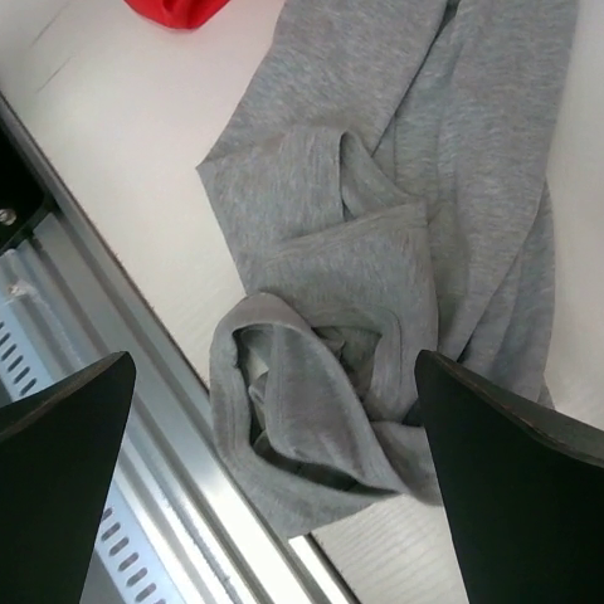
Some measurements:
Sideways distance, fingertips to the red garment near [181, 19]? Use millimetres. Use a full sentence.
Taken left-right from the claw, the red garment near [181, 19] is located 66 millimetres left.
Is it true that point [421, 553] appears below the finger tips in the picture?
Yes.
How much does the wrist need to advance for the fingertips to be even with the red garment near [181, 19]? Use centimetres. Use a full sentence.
The approach-axis offset between the TCP and the red garment near [181, 19] is 29.3 centimetres.
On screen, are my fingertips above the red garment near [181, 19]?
No.
